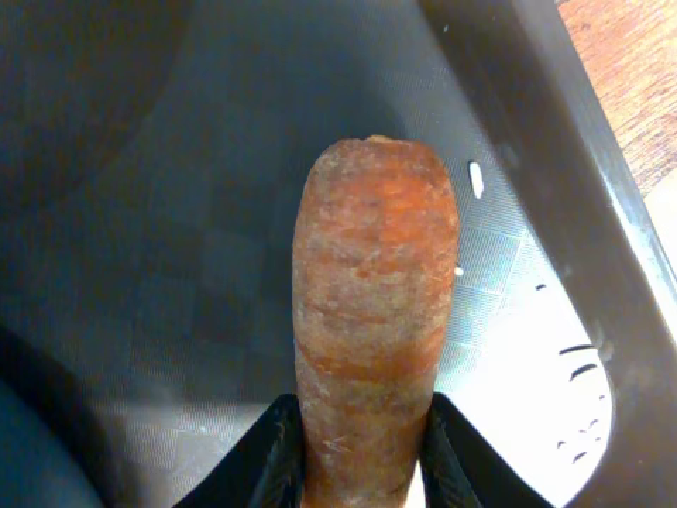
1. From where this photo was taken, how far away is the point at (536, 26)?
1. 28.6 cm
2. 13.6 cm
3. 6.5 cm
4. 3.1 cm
3
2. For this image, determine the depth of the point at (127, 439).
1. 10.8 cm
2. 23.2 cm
1
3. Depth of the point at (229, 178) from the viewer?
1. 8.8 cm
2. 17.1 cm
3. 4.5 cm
1
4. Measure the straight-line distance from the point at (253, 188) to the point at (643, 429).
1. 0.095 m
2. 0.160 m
1
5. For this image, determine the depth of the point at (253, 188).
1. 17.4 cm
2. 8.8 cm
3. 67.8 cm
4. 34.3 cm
2
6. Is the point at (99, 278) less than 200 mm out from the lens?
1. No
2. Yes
2
